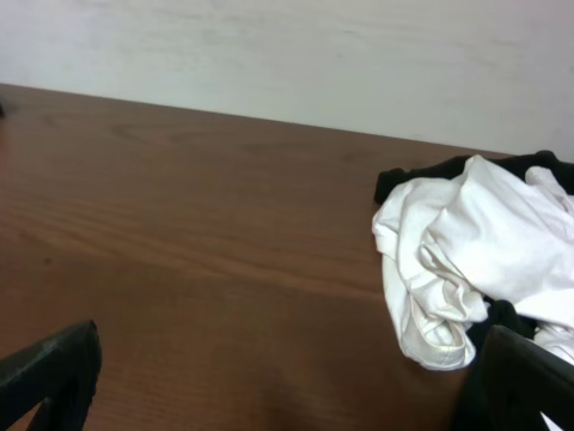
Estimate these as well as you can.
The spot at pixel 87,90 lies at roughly sixty-five centimetres from the camera.
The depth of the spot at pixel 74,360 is nine centimetres.
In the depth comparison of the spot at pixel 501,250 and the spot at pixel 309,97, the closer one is the spot at pixel 501,250.
